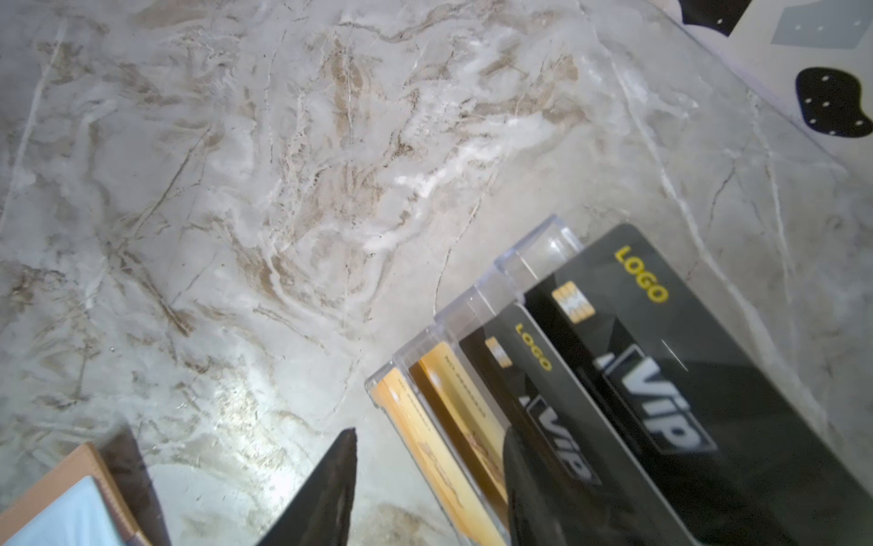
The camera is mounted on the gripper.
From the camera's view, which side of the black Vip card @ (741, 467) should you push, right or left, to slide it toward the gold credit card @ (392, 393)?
Right.
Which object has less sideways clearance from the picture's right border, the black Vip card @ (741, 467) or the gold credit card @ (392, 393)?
The black Vip card.
